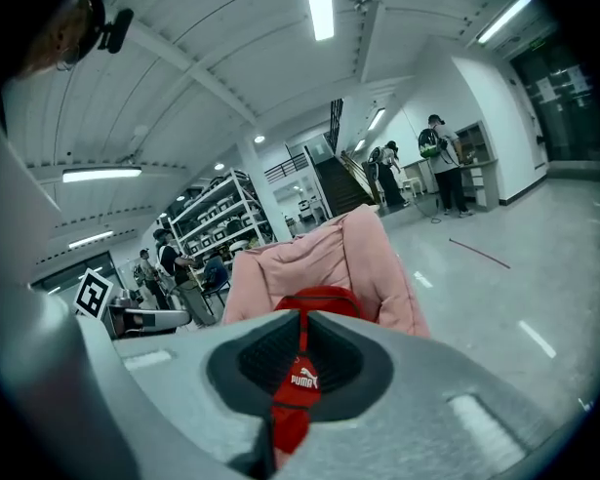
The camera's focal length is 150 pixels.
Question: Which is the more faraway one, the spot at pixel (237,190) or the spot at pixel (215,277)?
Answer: the spot at pixel (237,190)

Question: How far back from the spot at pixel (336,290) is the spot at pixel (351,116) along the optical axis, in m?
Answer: about 2.94 meters

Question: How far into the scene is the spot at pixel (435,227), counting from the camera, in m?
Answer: about 1.80 meters

